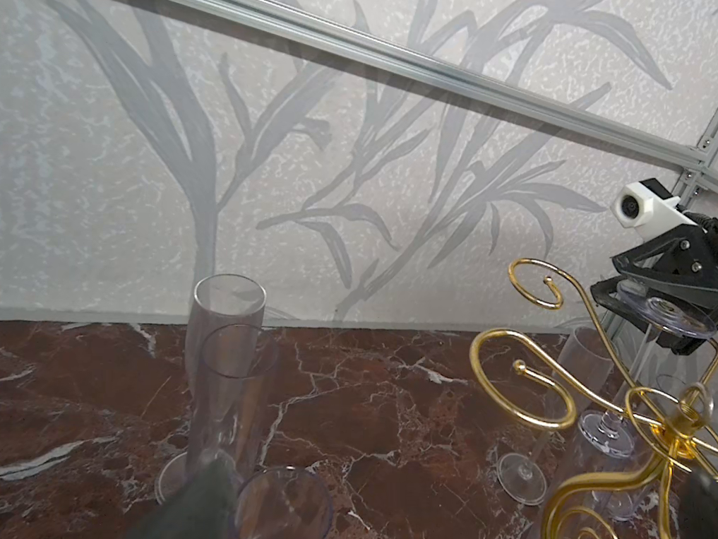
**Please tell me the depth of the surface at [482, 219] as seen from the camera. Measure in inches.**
30.4 in

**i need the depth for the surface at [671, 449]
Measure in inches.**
8.7 in

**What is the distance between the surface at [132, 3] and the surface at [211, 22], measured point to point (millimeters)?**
72 mm

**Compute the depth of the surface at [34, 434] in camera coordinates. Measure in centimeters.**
52.8 cm

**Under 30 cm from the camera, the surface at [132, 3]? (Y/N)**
N

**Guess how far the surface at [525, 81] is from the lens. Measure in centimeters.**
65.5 cm

